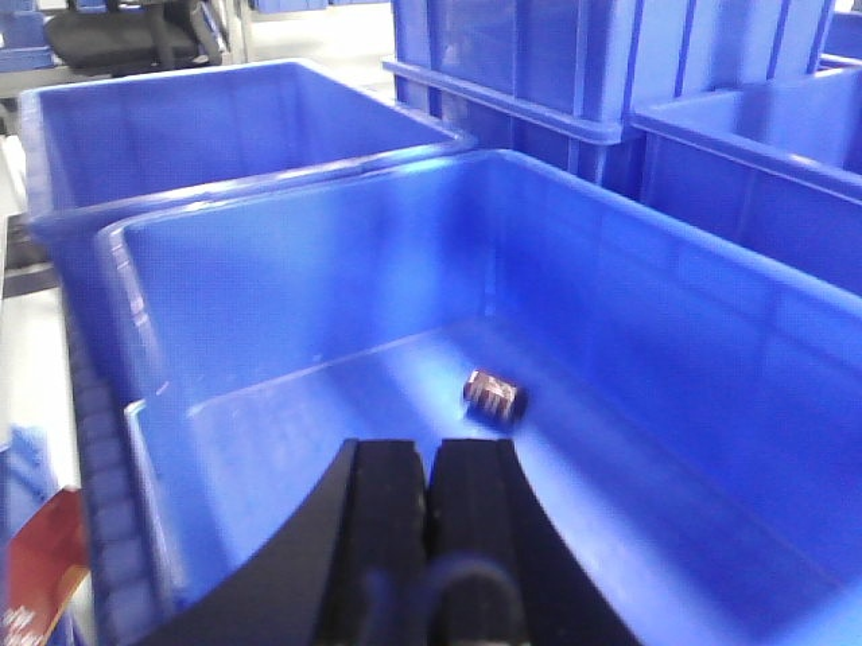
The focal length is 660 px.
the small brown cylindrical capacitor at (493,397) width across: 31mm
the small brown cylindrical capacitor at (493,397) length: 48mm
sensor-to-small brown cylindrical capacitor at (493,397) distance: 500mm
